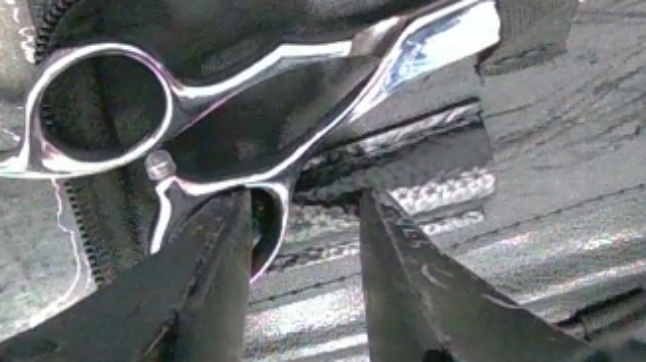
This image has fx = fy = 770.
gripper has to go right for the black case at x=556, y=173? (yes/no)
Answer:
yes
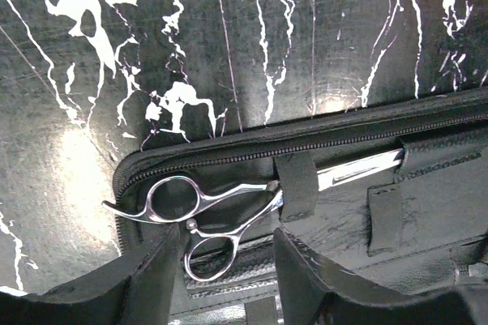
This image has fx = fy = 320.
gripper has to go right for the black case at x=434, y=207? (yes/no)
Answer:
yes
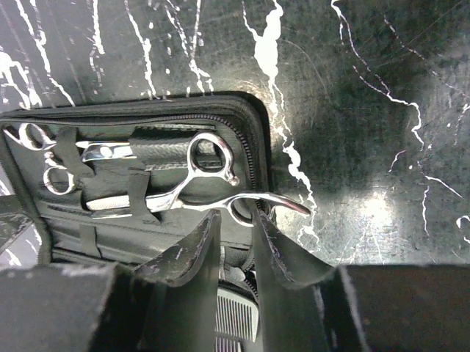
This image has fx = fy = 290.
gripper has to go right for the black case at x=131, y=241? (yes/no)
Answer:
no
